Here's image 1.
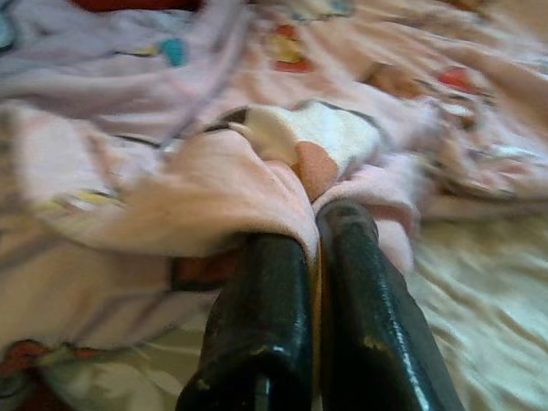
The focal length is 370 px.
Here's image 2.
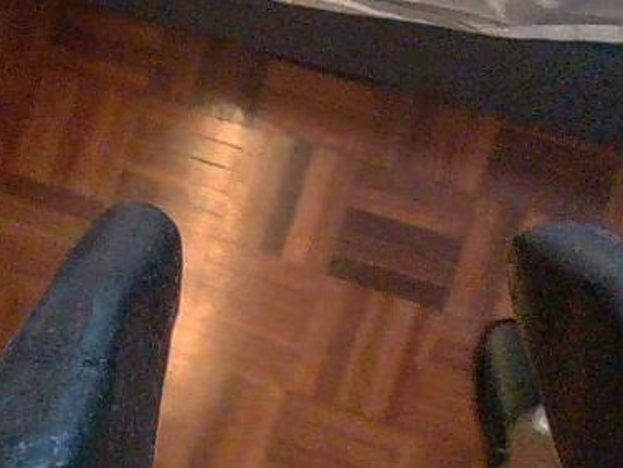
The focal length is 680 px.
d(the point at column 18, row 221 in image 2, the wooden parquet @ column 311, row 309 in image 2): 32.8 cm
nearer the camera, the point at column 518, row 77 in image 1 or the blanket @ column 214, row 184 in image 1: The blanket @ column 214, row 184 in image 1
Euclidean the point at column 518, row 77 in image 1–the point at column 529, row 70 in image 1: 1.7 cm
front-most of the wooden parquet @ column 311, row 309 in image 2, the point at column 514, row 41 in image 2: The point at column 514, row 41 in image 2
